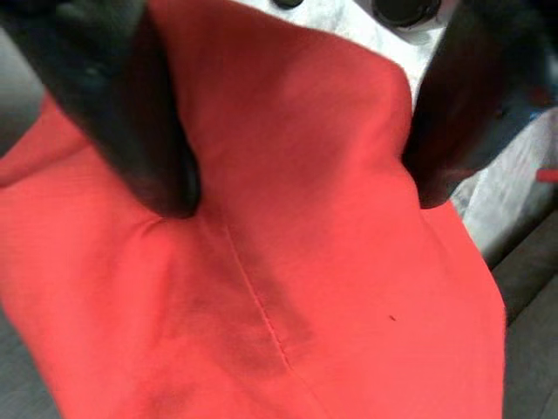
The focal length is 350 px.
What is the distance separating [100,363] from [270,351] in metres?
0.051

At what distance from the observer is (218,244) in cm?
8.5

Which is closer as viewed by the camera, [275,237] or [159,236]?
[275,237]

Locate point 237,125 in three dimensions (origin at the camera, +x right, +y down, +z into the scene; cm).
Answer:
(-0.9, -1.6, 6.6)

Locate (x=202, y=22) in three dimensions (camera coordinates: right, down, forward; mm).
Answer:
(-15, -36, 65)

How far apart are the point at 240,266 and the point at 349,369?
34 millimetres

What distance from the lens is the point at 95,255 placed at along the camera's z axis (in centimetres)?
9.2

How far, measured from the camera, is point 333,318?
7.5 cm

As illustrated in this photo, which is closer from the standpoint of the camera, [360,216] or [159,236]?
[360,216]

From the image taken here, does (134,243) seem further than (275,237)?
Yes

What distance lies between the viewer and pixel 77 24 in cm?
4.7

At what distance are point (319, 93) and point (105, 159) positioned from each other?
42mm

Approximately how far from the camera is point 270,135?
65mm

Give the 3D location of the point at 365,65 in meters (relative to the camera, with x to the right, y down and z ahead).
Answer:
(0.015, -0.027, 0.064)

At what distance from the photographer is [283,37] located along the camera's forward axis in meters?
0.062

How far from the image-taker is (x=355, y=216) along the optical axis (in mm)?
67

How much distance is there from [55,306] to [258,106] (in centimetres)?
7.6

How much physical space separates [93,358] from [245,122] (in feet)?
0.261

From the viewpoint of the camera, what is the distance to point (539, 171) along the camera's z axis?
1.047 metres

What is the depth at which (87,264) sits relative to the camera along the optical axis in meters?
0.092

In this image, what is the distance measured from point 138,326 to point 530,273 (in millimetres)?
1054
